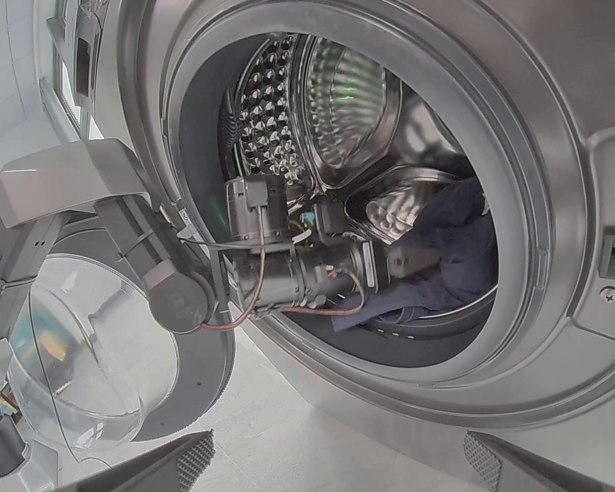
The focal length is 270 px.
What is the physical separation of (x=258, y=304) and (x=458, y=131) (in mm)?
190

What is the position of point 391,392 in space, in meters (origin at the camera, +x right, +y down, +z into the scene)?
(0.093, 0.162, 0.264)

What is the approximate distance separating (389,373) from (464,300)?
0.338ft

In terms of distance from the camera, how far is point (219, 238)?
1.033ft

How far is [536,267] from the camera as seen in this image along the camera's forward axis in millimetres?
92

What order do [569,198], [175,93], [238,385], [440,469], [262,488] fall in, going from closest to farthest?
[569,198] < [175,93] < [440,469] < [262,488] < [238,385]

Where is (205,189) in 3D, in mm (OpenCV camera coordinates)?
(-108, -61, 282)

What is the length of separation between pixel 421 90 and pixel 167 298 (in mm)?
217

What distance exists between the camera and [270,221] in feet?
0.741

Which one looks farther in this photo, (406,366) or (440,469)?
(440,469)

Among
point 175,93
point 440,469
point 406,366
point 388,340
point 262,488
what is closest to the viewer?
point 175,93

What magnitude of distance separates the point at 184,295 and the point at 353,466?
48.8 centimetres

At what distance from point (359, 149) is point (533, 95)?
40.5 cm

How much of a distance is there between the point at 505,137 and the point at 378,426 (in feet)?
1.439

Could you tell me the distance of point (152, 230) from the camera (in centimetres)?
20.9

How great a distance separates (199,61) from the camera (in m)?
0.146

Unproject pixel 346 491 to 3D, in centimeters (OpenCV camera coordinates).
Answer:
(6.7, 46.5, 38.0)

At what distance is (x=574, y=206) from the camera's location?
0.072 m

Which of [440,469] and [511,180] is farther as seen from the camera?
[440,469]

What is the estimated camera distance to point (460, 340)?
7.68 inches

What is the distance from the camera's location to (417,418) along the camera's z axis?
25.0 cm

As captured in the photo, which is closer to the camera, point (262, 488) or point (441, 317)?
point (441, 317)

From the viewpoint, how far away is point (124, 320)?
0.315 metres
